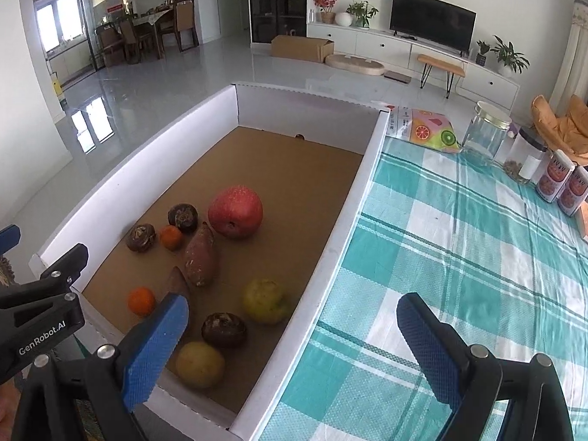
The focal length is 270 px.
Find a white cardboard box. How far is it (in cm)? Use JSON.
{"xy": [355, 192], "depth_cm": 26.3}
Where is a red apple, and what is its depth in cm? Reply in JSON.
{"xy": [236, 211], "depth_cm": 30.1}
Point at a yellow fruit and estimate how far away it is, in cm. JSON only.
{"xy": [200, 364], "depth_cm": 20.4}
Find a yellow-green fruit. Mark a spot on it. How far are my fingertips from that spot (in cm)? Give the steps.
Where the fingertips would meet: pixel (293, 294), depth ≈ 12.9 cm
Yellow-green fruit: pixel (266, 300), depth ≈ 24.6 cm
Forward = object depth − fingertip depth = 24.6 − 12.9 = 11.7 cm
Right of the fingertips ≈ -2.5 cm
Down from the fingertips ≈ 3.9 cm
Total distance = √(forward² + right² + down²) = √(11.7² + (-2.5)² + 3.9²) = 12.6 cm
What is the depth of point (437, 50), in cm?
187.3
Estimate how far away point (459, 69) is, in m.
1.795
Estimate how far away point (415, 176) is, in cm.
43.5
